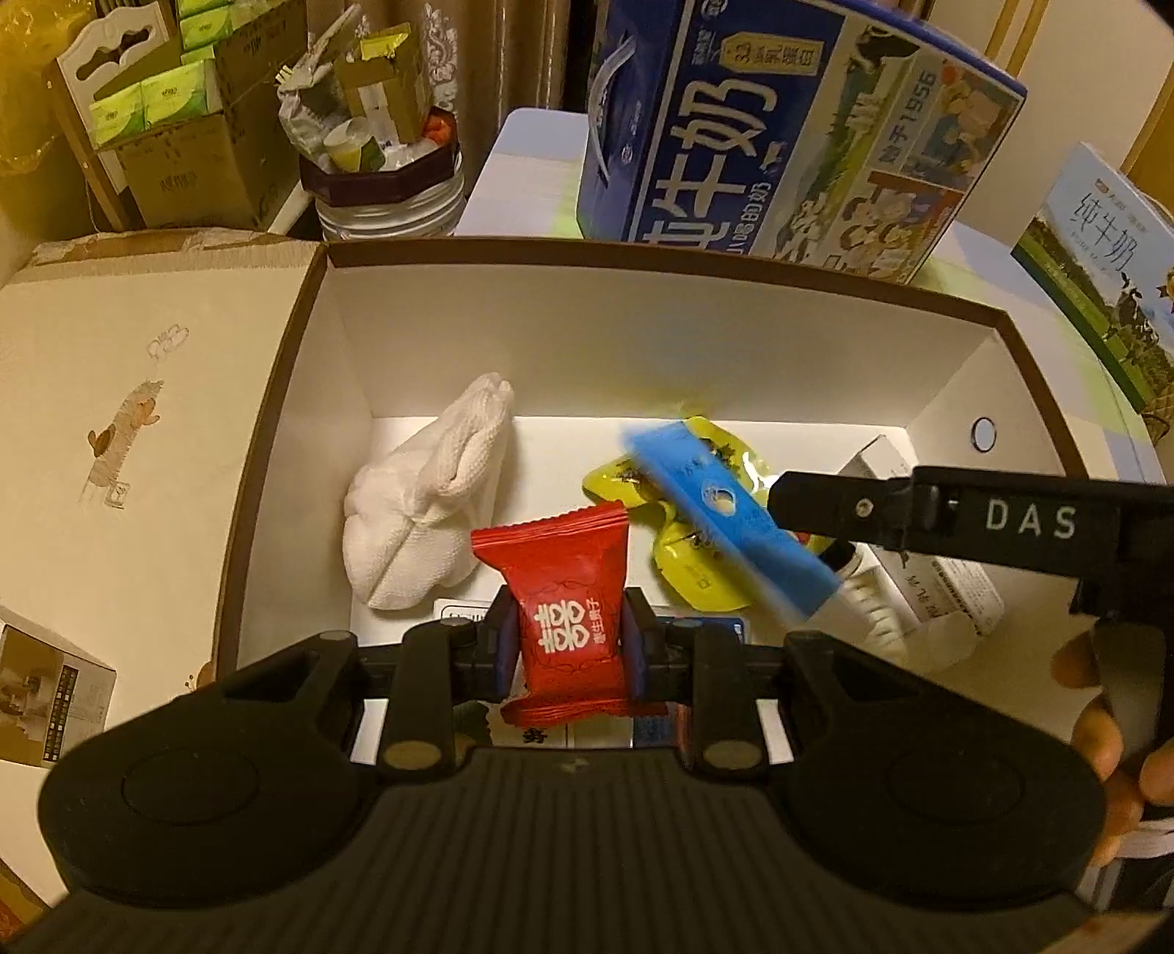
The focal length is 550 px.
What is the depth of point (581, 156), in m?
0.437
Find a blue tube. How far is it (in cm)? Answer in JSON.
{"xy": [726, 514], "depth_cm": 22.5}
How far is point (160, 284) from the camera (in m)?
0.697
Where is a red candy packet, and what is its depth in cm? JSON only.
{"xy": [560, 587], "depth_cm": 14.7}
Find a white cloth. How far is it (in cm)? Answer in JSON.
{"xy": [434, 505], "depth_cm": 19.5}
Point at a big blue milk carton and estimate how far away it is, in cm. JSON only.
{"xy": [771, 124], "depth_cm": 24.3}
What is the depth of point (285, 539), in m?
0.156
